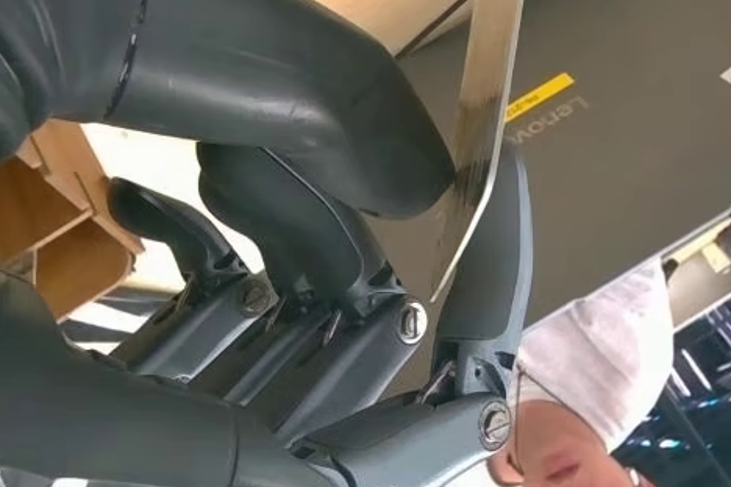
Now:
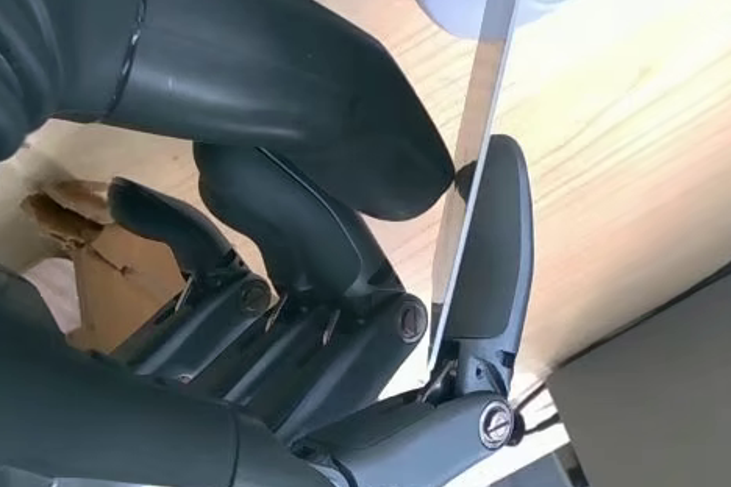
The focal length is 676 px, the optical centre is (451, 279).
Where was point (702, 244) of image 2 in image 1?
[373, 16]
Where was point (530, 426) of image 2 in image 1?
hidden
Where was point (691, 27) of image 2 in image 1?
out of view
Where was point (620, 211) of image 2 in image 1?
out of view
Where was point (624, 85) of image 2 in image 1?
out of view
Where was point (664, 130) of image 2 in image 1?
out of view
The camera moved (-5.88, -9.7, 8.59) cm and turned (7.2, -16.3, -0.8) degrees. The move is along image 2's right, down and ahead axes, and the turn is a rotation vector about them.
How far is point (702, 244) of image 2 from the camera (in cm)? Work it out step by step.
Match in image 1: (373, 16)
Lens distortion: small
Corrected for the turn = (373, 16) rotated by (-7.2, 16.3, 0.8) degrees = (569, 109)
Shift in y = 109 - 244 = -135 px
Pixels from centre = 109 - 279 = -170 px
Depth = (focal length * move down - pixels from centre * move ahead) / shift = (676 * (-9.7) - (-170) * 8.59) / (-135) = (-6557.2 - (-1460.3)) / (-135) = -5096.9 / (-135) = 37.8 cm
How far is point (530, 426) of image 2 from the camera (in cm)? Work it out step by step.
Match in image 1: hidden, so can't triangulate
Depth by eye ~ 50.2 cm
